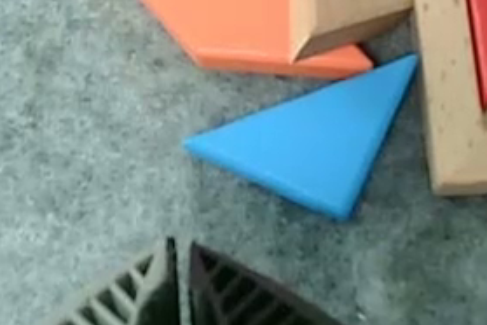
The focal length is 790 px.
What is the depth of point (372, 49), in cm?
16.0
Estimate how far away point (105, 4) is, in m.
0.169
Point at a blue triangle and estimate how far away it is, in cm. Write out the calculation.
Location: (309, 149)
Edges: (299, 98), (344, 217)
Apparent size = √((344 - 299)² + (217 - 98)²) = 127 px
Actual size ≈ 2.4 cm
Depth = focal length · actual size / apparent size = 790 · 2.4 / 127 = 14.9 cm
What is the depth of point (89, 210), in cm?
15.8
